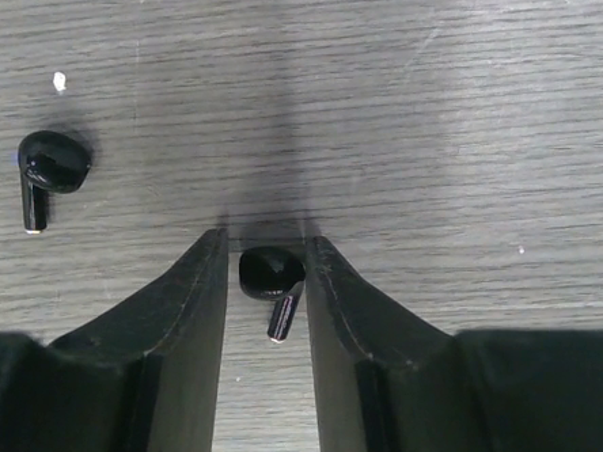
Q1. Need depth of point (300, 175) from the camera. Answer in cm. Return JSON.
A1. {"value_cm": 14.2}

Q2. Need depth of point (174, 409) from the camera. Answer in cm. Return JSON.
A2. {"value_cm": 7.3}

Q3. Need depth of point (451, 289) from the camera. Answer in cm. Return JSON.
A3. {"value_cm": 15.6}

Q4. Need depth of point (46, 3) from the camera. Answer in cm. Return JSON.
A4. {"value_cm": 12.4}

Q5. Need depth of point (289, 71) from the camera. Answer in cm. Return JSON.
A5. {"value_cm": 13.1}

